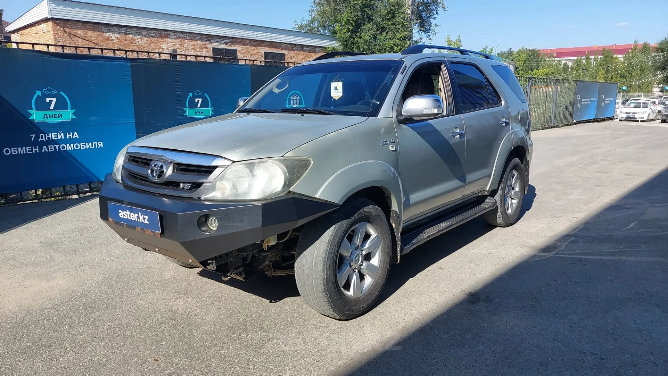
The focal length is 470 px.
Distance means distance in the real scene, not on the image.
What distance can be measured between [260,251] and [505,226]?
3691 millimetres

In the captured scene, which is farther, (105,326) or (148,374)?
(105,326)

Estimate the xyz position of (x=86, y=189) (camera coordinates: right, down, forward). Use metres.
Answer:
(-4.29, 0.02, 8.24)

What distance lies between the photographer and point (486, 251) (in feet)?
16.5

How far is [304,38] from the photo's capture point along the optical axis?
28.0 m

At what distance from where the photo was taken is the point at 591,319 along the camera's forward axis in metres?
3.46

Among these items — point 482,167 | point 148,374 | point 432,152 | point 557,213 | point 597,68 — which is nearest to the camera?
point 148,374

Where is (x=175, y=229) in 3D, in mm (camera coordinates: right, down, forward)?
(-960, 250, 2865)

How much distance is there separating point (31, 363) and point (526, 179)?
555cm

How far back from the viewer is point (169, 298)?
3924 mm

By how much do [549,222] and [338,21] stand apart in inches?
1140

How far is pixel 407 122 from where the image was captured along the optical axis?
3867 mm

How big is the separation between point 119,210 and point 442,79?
311 cm

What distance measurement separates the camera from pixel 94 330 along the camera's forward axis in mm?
3396

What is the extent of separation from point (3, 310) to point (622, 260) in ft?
18.3

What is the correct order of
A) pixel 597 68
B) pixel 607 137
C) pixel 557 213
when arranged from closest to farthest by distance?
1. pixel 557 213
2. pixel 607 137
3. pixel 597 68

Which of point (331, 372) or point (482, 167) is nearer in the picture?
point (331, 372)

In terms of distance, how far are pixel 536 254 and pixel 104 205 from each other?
4066mm

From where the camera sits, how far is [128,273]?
4496mm

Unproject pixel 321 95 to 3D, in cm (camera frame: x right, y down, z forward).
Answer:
(-11, -82, 421)

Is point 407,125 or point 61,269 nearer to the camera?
point 407,125

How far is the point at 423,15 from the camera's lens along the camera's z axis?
3872cm

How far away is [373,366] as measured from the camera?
2910 millimetres
